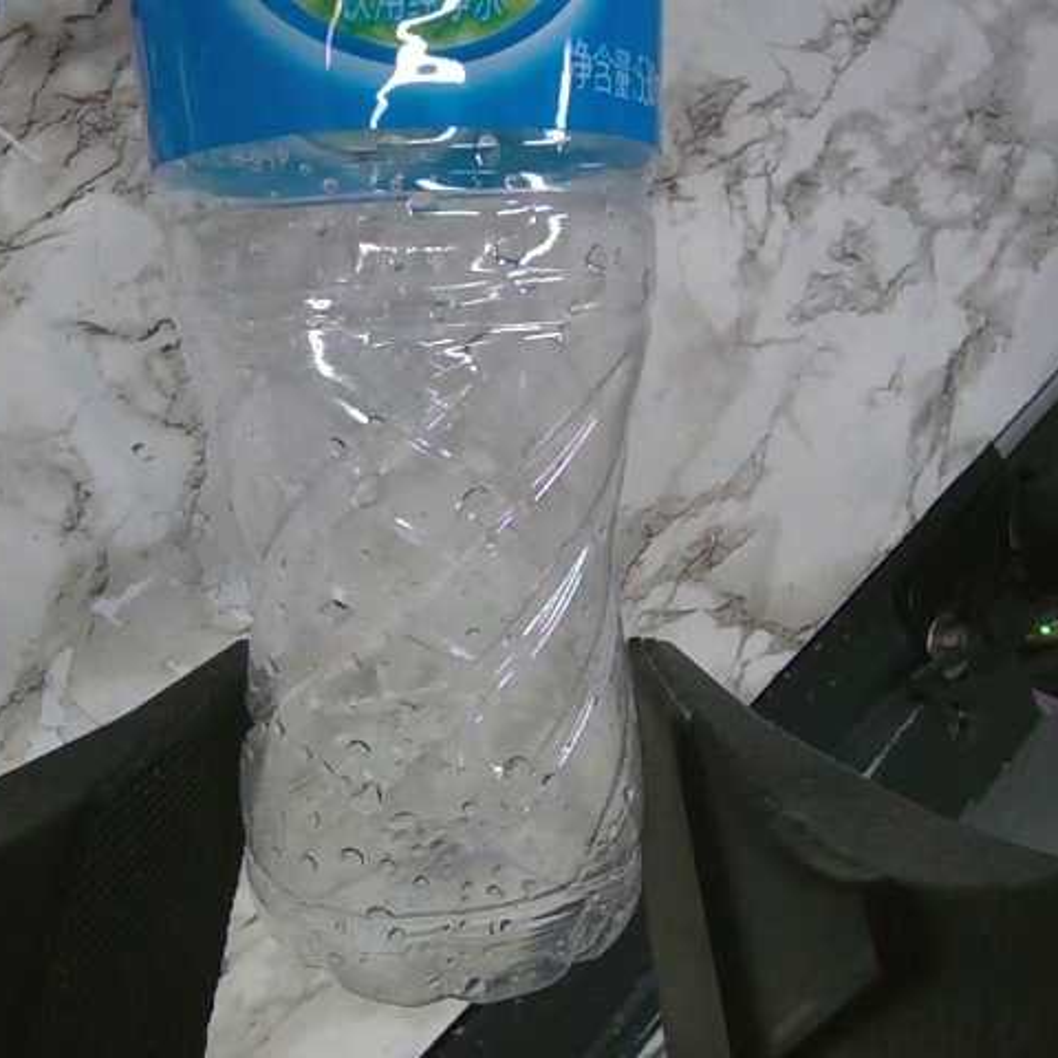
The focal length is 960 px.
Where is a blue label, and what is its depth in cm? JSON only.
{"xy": [258, 67], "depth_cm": 9.0}
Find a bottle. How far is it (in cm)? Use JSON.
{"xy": [408, 142], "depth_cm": 9.1}
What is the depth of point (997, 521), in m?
0.461
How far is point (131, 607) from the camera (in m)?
0.271
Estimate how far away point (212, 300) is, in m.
0.103
